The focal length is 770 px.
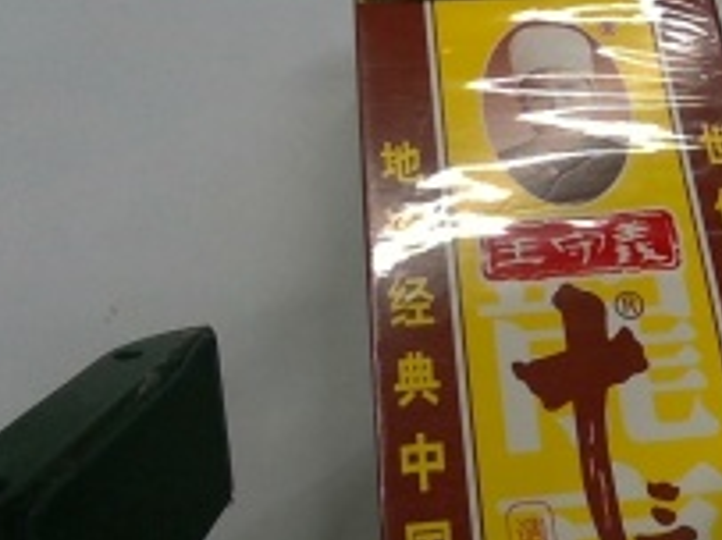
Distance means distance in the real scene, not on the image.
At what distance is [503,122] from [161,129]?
66 mm

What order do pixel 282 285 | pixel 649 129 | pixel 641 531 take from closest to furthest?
1. pixel 641 531
2. pixel 649 129
3. pixel 282 285

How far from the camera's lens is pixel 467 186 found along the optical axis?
0.368ft

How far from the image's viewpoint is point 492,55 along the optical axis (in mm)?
123

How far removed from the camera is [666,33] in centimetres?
12.2

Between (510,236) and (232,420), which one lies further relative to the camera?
(232,420)

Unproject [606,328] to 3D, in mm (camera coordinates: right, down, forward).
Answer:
(33, 8, 99)

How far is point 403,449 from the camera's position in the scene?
0.095 metres

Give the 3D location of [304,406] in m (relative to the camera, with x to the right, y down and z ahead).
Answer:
(-0.009, 0.022, 0.127)

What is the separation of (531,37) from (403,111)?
25 millimetres

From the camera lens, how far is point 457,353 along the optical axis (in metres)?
0.100

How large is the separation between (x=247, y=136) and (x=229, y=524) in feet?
0.225

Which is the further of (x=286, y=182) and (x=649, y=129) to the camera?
(x=286, y=182)

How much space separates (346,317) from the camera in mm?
132

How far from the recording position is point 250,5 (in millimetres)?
160

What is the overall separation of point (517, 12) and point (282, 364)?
0.069m

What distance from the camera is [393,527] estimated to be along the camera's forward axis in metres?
0.091

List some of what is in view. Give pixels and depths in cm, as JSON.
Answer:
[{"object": "yellow-and-red seasoning box", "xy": [599, 353], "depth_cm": 9.8}]
